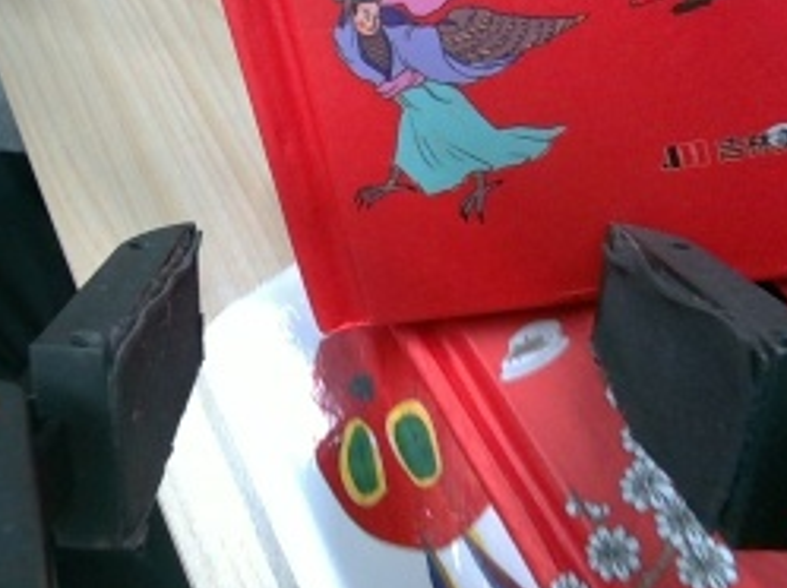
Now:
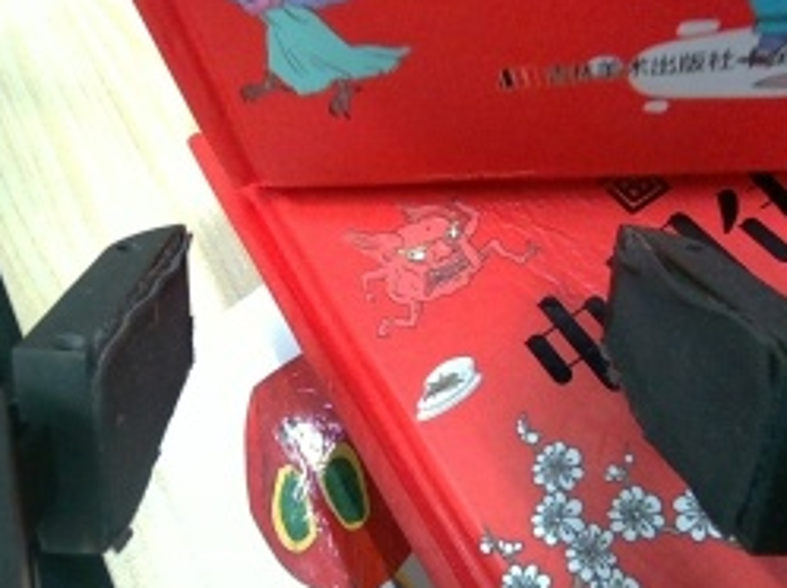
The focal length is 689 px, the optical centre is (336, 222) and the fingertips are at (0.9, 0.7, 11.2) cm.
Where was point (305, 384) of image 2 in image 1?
[375, 339]
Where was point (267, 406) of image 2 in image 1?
[335, 360]
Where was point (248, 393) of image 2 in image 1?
[316, 346]
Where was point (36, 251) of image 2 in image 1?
[88, 194]
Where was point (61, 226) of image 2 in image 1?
[116, 174]
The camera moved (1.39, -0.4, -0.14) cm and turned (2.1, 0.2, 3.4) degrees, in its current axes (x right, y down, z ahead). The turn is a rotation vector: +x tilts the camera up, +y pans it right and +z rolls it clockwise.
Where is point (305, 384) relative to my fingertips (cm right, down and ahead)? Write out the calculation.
In image 1: (375, 339)
Lens distortion: small
Without the rotation = (375, 339) rotated by (-2.1, -0.2, -3.4) degrees = (381, 363)
Disparity in x = 381 − 305 = 76 px
Pixels from centre = 381 − 336 = 45 px
Depth = (focal length × move right − pixels from centre × move ahead) / disparity = (689 × 1.39 − 45 × (-0.14)) / 76 = (957.71 − (-6.3)) / 76 = 964.01 / 76 = 12.7 cm
Right of the camera = (x − centre x) × depth / focal length = (305 − 336) × 12.7 / 689 = -0.6 cm
Down from the camera = (y − centre y) × depth / focal length = (384 − 222) × 12.7 / 689 = 3.0 cm
Offset = (right, down, depth) − fingertips = (-0.6, 3.0, 12.7) − (0.9, 0.7, 11.2) = (-1.5, 2.3, 1.5) cm
Between the fingers? no
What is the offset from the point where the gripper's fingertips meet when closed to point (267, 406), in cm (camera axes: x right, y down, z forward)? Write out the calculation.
In image 1: (335, 360)
Lens distortion: small
Without the rotation = (335, 360) rotated by (-2.1, -0.2, -3.4) degrees = (342, 386)
Disparity in x = 342 − 267 = 75 px
Pixels from centre = 342 − 336 = 6 px
Depth = (focal length × move right − pixels from centre × move ahead) / disparity = (689 × 1.39 − 6 × (-0.14)) / 75 = (957.71 − (-0.84)) / 75 = 958.55 / 75 = 12.8 cm
Right of the camera = (x − centre x) × depth / focal length = (267 − 336) × 12.8 / 689 = -1.3 cm
Down from the camera = (y − centre y) × depth / focal length = (406 − 222) × 12.8 / 689 = 3.4 cm
Offset = (right, down, depth) − fingertips = (-1.3, 3.4, 12.8) − (0.9, 0.7, 11.2) = (-2.2, 2.7, 1.6) cm
Between the fingers? no
